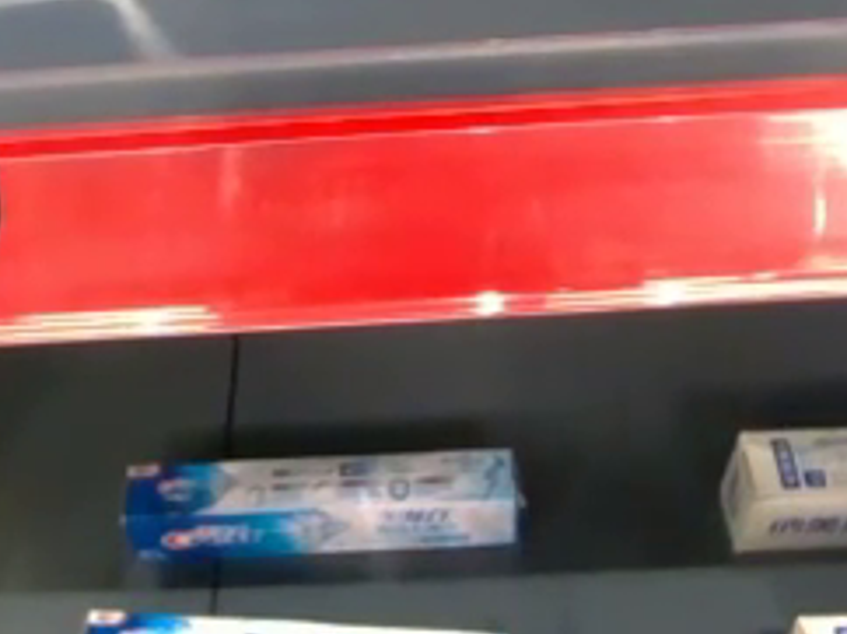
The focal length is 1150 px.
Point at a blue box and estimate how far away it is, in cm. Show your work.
Location: (306, 506)
Edge pixels: (124, 514), (515, 497)
Apparent size = √((515 - 124)² + (514 - 497)²) = 391 px
Real size ≈ 20.8 cm
Depth = focal length × real size / apparent size = 1150 × 20.8 / 391 = 61.2 cm
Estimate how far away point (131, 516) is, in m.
0.608
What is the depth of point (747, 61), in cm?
20.4
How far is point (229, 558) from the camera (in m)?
0.616
